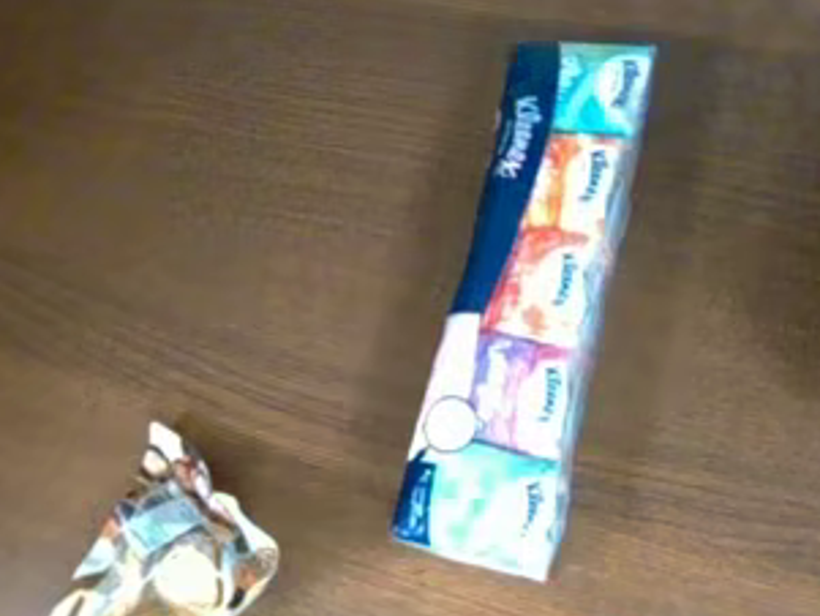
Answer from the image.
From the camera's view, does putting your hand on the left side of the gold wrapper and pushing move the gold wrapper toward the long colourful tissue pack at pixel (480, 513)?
yes
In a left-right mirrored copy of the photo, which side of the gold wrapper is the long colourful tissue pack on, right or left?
left
